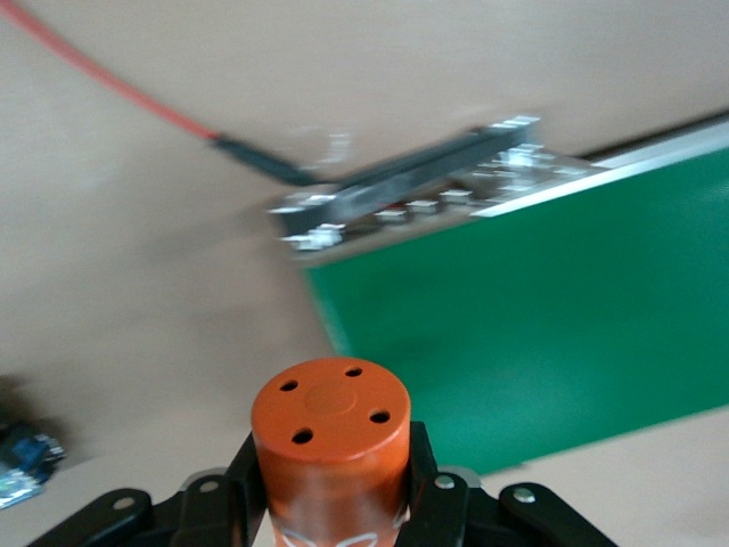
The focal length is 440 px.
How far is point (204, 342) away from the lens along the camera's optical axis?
27.5cm

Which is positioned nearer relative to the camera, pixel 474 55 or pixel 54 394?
pixel 474 55

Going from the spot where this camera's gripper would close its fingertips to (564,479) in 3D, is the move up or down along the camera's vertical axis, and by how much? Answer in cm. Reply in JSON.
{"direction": "down", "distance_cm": 10.1}

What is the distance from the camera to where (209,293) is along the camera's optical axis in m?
0.261

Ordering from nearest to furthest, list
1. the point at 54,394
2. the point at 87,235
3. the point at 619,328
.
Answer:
the point at 619,328 → the point at 87,235 → the point at 54,394

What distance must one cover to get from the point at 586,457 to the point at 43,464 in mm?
391

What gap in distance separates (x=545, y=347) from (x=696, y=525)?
336 millimetres

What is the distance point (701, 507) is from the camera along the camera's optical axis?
386 mm

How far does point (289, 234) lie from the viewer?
18.2 cm

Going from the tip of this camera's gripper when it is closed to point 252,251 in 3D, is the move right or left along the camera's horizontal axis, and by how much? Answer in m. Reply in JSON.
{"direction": "left", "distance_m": 0.056}

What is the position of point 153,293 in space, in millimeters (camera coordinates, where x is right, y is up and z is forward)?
(-126, -9, 258)

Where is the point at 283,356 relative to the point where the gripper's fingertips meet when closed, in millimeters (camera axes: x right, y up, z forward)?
(-44, 12, 119)

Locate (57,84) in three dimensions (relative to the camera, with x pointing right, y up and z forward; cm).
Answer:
(-14.8, 9.2, 20.9)

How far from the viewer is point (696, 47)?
0.743 feet

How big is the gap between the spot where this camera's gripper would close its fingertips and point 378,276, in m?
0.070

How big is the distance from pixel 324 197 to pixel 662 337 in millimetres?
179

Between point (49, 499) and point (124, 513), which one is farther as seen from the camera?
point (49, 499)

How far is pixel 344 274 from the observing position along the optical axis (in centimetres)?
19.0

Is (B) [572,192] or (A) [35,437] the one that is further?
(A) [35,437]

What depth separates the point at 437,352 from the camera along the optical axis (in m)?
0.211

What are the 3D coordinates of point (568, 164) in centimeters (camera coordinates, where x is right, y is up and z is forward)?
(9.0, 5.1, 19.7)

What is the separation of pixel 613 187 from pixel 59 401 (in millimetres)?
340

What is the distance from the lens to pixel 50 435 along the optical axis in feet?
0.970

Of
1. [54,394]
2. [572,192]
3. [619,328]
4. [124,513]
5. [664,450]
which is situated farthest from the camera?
[664,450]

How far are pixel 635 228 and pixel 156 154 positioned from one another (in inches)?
9.13

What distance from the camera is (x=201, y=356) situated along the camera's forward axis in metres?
0.278

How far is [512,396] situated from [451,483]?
0.399 ft
